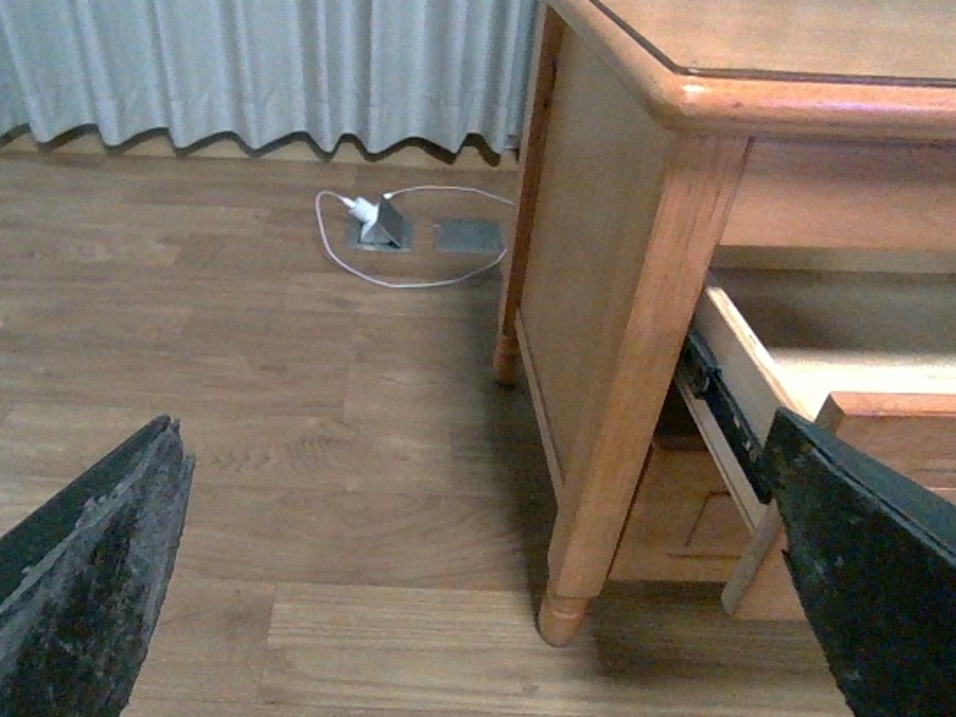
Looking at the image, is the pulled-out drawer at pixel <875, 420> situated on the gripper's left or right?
right
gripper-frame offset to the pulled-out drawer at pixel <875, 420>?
0.178 m to the right; 0.110 m down; 0.136 m forward
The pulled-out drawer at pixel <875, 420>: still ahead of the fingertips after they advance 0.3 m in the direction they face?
no
